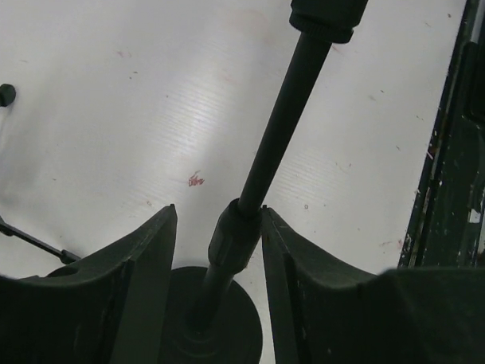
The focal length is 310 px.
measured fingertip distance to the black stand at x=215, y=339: 14.7 cm
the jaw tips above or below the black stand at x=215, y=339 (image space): above
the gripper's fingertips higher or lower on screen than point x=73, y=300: higher
